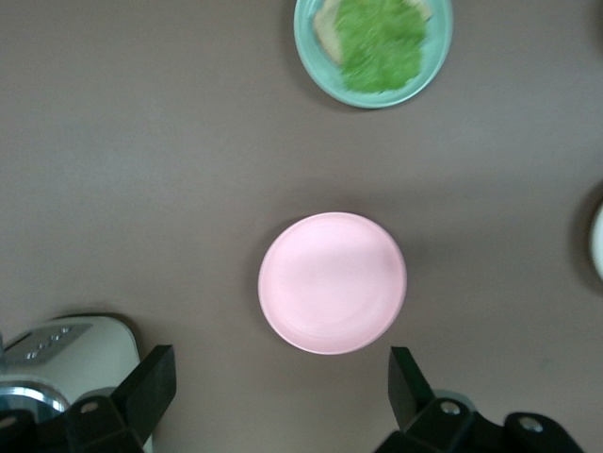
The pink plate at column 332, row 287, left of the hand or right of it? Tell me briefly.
Pretty sure it's right.
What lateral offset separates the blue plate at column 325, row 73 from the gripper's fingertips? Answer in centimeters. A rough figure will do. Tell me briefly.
4 cm right.
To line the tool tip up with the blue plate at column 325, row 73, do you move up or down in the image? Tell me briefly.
Up, in its own frame.
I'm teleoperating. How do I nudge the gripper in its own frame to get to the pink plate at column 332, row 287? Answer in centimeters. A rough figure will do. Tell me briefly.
Move 5 cm right, 5 cm down and 35 cm forward.
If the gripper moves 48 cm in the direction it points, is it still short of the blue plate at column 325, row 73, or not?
no
